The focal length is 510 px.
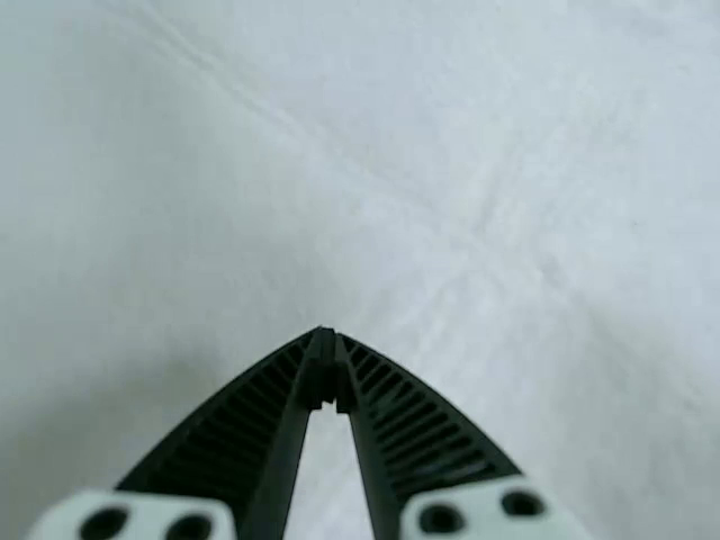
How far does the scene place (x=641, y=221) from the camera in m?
0.186

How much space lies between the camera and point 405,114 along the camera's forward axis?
0.624 feet

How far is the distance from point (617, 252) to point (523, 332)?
0.155ft

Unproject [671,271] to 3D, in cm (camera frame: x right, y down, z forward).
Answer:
(11.0, 0.0, 18.1)

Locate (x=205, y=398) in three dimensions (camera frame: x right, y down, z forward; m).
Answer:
(-0.047, 0.039, 0.153)

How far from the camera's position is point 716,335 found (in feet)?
0.575

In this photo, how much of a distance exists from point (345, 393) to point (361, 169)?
9.2 centimetres

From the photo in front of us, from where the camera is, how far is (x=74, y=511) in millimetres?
71

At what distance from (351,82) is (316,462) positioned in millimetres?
135

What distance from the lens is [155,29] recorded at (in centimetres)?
19.2

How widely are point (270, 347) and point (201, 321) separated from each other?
0.076ft

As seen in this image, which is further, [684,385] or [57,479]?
[684,385]

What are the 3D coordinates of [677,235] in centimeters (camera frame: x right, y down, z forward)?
(11.6, -1.3, 18.6)

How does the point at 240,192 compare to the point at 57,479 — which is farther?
the point at 240,192

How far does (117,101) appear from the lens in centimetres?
18.2

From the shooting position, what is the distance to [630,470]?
0.158 metres

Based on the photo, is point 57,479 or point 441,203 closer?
point 57,479

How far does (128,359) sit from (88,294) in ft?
0.083

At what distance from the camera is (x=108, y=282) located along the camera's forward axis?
0.530 ft

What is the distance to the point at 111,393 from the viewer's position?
0.498ft

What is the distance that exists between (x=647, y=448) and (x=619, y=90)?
13.6 centimetres
